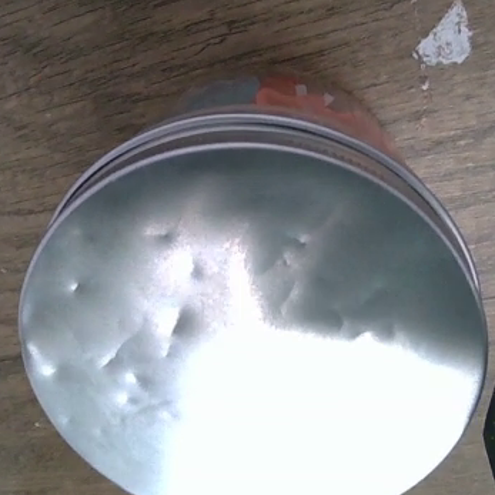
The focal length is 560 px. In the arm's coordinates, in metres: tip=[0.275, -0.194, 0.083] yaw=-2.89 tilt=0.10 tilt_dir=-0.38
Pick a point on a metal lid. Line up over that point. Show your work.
Metal lid: pixel (254, 333)
Going straight down, the gripper lands at: (235, 391)
Error right in the picture ≈ 0.003 m
Error up in the picture ≈ 0.013 m
Picture right, in the arm's axes = (cos(yaw), sin(yaw)) = (cos(-2.89), sin(-2.89)) = (-0.969, -0.249)
Picture up, in the arm's axes = (-sin(yaw), cos(yaw)) = (0.249, -0.969)
Move = error right × picture right + error up × picture up = 0.003 × (-0.969, -0.249) + 0.013 × (0.249, -0.969) = (0.000, -0.013) m
New position = tip + move = (0.275, -0.194) + (0.000, -0.013) = (0.275, -0.207) m
Length of the move = √(0.000² + (-0.013)²) = 0.013 m
Lined up already (within 0.02 m)? 0.013 < 0.02, so yes
